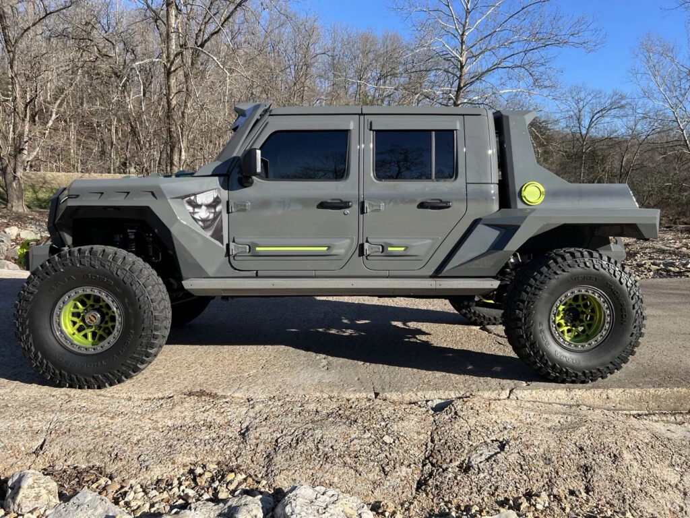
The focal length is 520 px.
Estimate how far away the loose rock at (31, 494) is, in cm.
228.7
